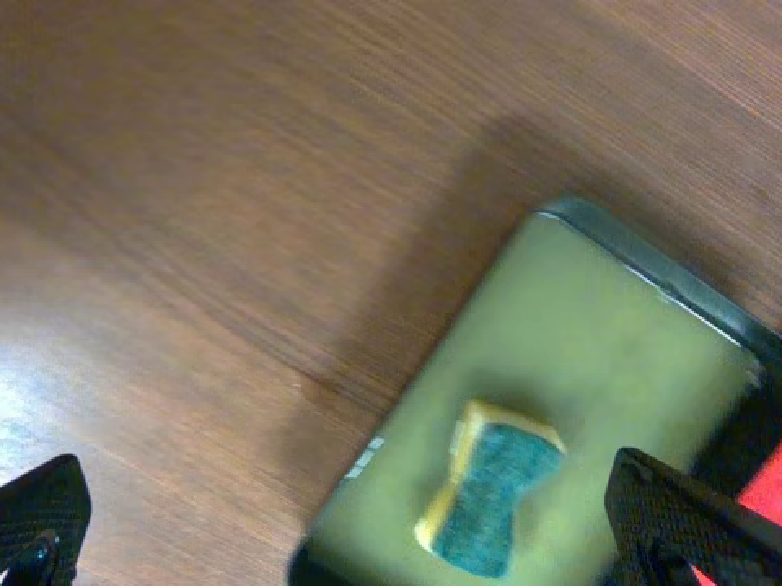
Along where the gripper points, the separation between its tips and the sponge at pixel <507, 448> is 6.1 inches.
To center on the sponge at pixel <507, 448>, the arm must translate right.
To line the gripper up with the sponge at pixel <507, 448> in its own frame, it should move 3.4 inches right and 5.3 inches down.
